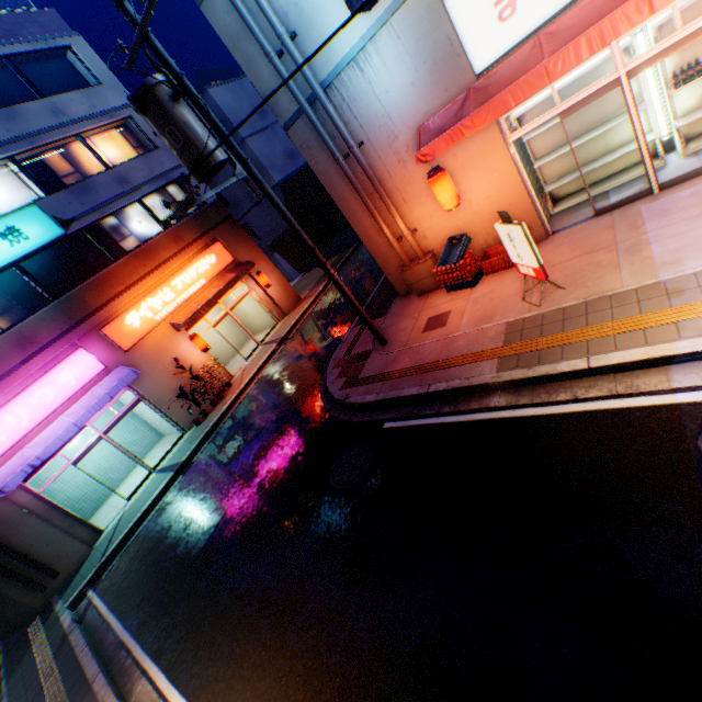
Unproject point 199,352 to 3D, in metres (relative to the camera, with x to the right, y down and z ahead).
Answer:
(-6.90, 0.07, 15.95)

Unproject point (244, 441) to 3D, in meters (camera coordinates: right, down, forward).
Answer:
(-3.42, 2.89, 11.21)

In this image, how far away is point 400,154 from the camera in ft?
27.8

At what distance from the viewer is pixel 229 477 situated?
32.7 ft

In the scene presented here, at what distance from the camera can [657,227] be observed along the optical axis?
6.39m

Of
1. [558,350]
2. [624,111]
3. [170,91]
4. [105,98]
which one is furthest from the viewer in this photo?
[105,98]

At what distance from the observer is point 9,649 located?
10000 millimetres

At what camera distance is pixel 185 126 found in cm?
636

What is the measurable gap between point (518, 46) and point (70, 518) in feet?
57.7

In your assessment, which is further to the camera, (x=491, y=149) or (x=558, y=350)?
(x=491, y=149)

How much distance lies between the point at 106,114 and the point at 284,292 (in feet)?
35.1

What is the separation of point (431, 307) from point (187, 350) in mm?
11294

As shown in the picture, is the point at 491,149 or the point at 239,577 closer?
the point at 239,577

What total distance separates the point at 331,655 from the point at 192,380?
1314 cm

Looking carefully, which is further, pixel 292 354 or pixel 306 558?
pixel 292 354

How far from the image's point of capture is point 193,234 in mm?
16703

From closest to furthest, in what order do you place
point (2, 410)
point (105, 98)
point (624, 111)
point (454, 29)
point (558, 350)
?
point (558, 350), point (454, 29), point (624, 111), point (2, 410), point (105, 98)

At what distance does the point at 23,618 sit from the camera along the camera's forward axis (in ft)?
34.7

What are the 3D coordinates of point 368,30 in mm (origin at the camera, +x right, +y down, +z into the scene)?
(345, -6506, 7117)

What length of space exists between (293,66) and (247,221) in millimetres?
18362

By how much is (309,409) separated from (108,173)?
13.5m

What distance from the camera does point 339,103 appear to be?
8250mm

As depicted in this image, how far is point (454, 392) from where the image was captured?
262 inches
